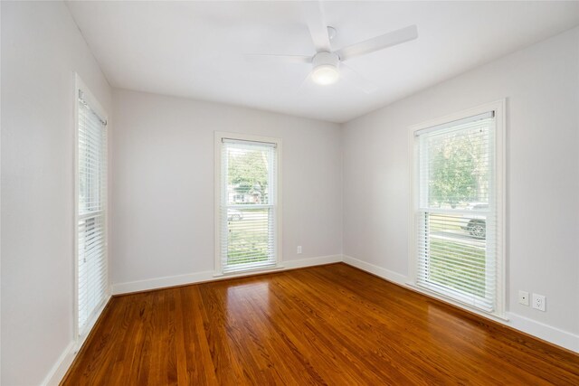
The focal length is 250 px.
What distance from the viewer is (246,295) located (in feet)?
9.91

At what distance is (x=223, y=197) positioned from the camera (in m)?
3.57

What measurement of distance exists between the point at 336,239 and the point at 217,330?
2.71 meters

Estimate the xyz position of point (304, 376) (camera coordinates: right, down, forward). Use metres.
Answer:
(0.10, 1.23, 1.69)

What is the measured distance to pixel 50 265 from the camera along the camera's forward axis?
151 centimetres

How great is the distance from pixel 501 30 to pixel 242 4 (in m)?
1.98

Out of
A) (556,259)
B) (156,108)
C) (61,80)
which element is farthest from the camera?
(156,108)

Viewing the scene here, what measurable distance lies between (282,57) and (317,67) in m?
0.27

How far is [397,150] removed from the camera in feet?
11.2

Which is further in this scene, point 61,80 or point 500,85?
point 500,85

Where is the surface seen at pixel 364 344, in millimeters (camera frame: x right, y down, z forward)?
(601, 1224, 2041)

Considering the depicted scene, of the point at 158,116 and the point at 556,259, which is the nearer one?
the point at 556,259

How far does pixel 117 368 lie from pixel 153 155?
227 centimetres

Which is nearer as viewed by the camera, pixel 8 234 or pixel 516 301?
pixel 8 234

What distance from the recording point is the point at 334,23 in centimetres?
187

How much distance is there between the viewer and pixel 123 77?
8.99 feet

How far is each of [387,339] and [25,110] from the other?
2822mm

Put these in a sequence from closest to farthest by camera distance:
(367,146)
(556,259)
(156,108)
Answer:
(556,259) → (156,108) → (367,146)

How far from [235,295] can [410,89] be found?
3.22 m

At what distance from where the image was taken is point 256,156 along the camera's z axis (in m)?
3.81

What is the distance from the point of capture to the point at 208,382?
164cm

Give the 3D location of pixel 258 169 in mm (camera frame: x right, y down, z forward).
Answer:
(-472, -356, 3834)

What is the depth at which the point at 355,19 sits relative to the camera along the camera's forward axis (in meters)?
1.83
